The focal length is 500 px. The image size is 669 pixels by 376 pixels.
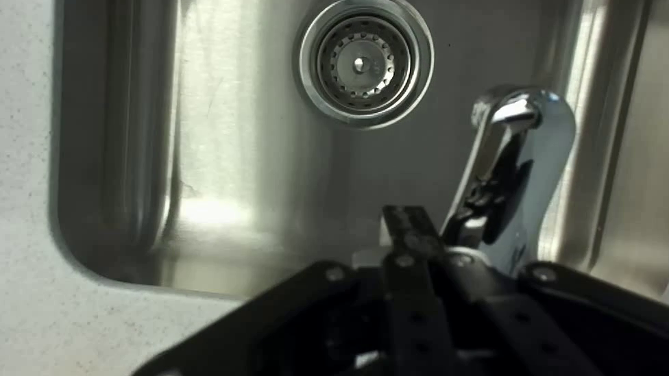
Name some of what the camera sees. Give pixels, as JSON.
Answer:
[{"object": "curved chrome spout", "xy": [543, 160]}]

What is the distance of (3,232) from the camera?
296 mm

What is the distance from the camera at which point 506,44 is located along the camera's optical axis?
16.87 inches

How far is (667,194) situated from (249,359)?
0.334 m

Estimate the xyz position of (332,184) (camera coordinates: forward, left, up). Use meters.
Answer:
(0.448, 0.002, 0.003)

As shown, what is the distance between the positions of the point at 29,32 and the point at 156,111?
145mm

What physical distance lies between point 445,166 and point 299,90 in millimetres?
145

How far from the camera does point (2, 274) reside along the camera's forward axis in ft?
0.987

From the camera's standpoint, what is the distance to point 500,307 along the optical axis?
4.06 inches

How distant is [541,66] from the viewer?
42.9cm

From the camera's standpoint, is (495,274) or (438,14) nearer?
(495,274)

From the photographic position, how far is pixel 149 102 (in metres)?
0.412

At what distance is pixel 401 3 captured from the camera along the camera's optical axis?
16.70 inches

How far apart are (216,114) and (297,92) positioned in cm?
7.2

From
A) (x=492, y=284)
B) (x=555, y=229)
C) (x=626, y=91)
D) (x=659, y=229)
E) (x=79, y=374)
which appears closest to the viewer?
(x=492, y=284)

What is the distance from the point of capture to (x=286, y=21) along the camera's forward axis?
1.389ft

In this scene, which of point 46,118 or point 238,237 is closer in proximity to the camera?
point 46,118

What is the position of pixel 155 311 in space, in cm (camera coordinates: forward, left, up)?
(30.8, 11.1, -7.6)
